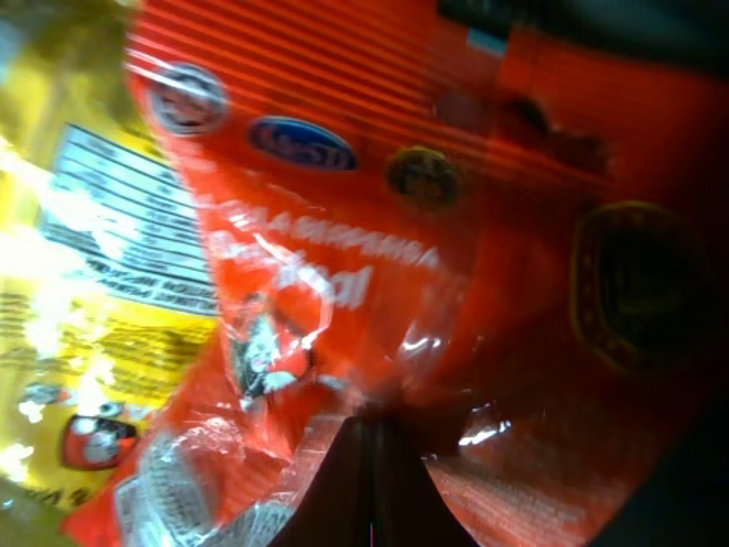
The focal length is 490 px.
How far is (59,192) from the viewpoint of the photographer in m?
0.089

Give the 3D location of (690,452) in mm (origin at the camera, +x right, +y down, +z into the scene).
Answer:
(63, 35, 95)

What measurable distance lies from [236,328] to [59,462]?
0.239 feet

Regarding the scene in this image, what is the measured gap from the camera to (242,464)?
9.8 cm

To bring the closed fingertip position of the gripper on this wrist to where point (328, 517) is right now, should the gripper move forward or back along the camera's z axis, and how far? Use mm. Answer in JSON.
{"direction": "back", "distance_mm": 34}

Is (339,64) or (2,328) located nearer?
(339,64)

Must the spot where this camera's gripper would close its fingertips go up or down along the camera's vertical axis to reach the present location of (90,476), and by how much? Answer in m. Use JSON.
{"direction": "down", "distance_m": 0.018}

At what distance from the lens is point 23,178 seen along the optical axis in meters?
0.088

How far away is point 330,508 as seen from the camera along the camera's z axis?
0.063 metres

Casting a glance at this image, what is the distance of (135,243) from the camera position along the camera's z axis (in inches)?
3.74

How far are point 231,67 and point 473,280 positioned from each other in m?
0.053

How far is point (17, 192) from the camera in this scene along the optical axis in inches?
3.48

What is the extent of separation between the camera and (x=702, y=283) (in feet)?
0.286

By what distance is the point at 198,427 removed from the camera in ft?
0.331

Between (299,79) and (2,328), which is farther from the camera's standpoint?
(2,328)

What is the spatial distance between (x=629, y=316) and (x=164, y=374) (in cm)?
10.1

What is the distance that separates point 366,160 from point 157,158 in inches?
1.48

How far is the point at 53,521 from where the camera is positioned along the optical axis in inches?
5.24

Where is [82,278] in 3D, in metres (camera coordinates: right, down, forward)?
(-0.056, 0.001, 0.098)

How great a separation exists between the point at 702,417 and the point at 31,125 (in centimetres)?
13.3

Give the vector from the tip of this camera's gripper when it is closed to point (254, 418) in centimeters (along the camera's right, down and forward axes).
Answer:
(-2.1, -0.6, 0.0)

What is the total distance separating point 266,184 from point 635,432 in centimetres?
8.0

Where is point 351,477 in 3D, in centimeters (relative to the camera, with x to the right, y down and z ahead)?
(-0.2, 2.9, 7.0)

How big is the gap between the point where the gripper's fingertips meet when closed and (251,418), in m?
0.023
